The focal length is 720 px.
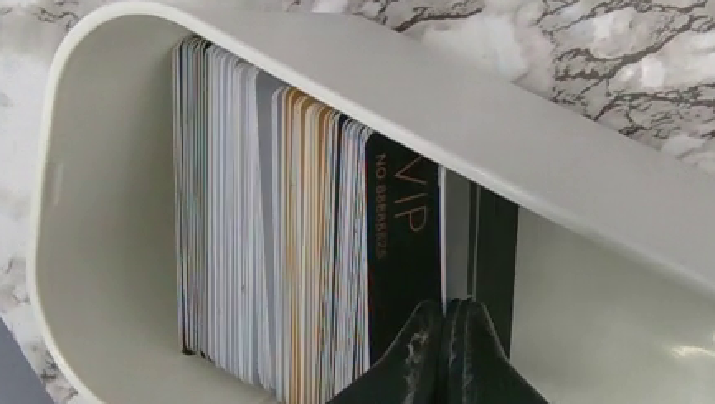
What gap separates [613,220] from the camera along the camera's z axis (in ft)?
0.383

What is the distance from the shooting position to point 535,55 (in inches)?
7.51

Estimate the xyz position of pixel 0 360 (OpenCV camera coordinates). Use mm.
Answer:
(-166, 76, 369)

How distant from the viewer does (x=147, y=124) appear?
19.2 cm

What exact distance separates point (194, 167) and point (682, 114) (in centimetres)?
12.6

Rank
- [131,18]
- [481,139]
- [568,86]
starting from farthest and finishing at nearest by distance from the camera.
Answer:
[568,86], [131,18], [481,139]

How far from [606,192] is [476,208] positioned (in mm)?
48

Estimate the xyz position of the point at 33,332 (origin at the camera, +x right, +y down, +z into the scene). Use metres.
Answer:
(-0.134, 0.056, 0.329)

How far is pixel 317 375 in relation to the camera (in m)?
0.190

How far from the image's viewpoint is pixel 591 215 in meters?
0.114

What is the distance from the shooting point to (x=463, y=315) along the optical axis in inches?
5.10

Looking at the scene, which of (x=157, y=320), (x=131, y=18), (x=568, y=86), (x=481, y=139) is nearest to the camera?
(x=481, y=139)

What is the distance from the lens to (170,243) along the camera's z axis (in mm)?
208

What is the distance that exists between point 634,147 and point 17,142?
23.9cm

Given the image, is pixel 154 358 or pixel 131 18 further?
pixel 154 358

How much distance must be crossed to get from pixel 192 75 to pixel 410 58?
5.3 centimetres

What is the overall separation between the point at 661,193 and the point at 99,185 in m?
0.134

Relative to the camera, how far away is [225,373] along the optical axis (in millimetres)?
205

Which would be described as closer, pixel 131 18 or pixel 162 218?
pixel 131 18

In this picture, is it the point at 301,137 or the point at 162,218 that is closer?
the point at 301,137

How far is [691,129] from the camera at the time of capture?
0.569ft

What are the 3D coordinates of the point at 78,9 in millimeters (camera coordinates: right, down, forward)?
(-95, -67, 272)

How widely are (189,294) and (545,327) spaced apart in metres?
0.101
